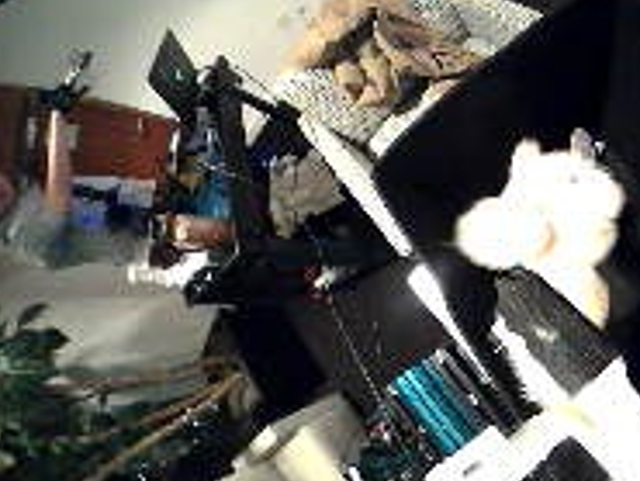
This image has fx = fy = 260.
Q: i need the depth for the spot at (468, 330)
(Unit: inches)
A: 5.2 inches
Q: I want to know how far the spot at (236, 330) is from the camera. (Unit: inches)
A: 56.6 inches
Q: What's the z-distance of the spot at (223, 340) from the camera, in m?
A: 1.436 meters
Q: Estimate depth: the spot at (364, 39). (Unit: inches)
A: 25.9 inches
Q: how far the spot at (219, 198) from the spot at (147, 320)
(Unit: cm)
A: 162.5 centimeters
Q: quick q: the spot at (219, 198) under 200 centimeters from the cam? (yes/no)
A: yes
